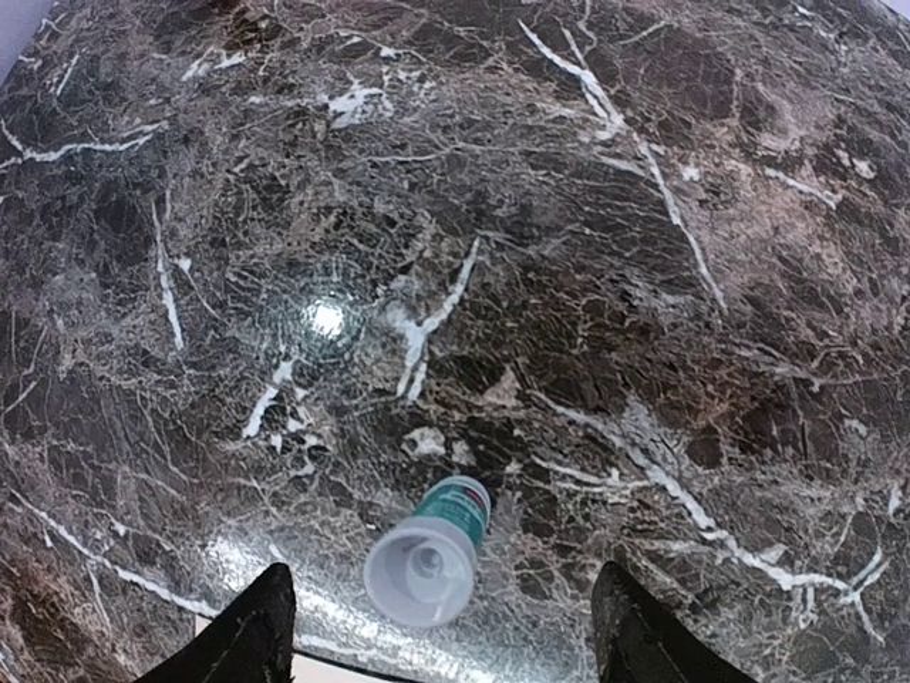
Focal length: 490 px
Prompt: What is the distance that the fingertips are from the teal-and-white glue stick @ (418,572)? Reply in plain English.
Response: The gap from the gripper tips to the teal-and-white glue stick @ (418,572) is around 0.7 cm.

